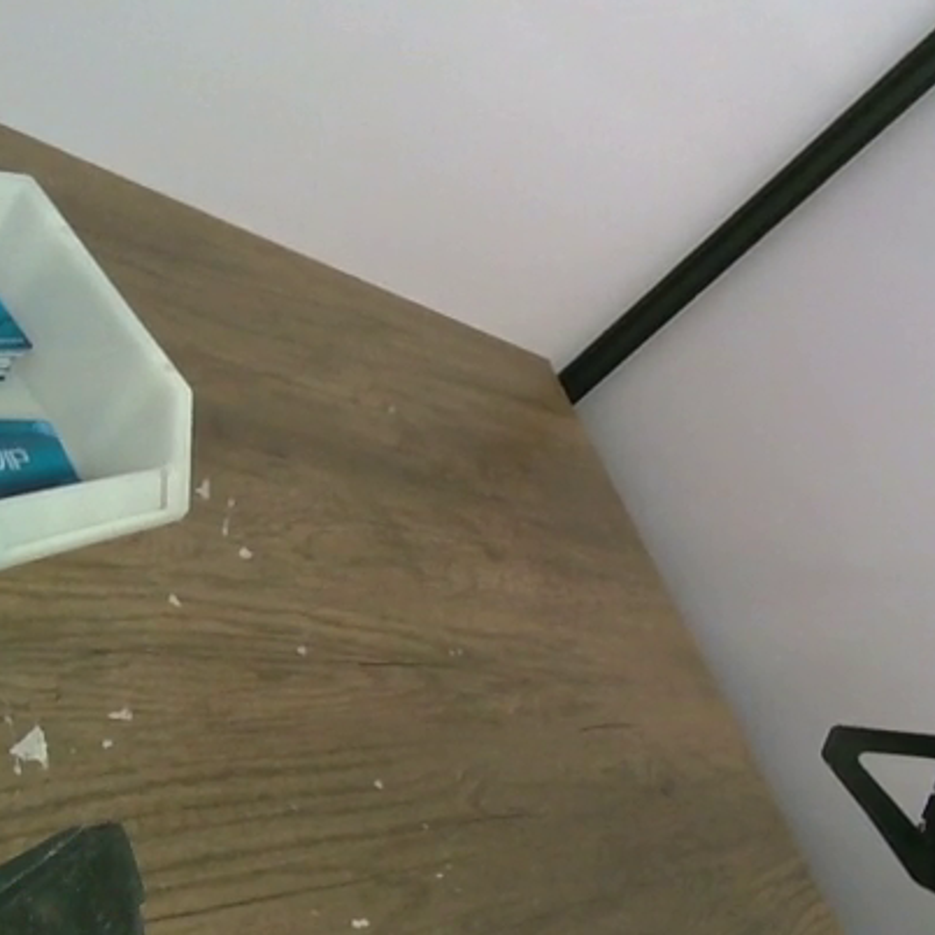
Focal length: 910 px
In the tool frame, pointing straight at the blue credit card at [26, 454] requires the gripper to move down.
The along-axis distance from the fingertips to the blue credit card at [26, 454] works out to 0.35 metres.
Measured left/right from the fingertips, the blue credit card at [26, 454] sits 0.26 metres left.
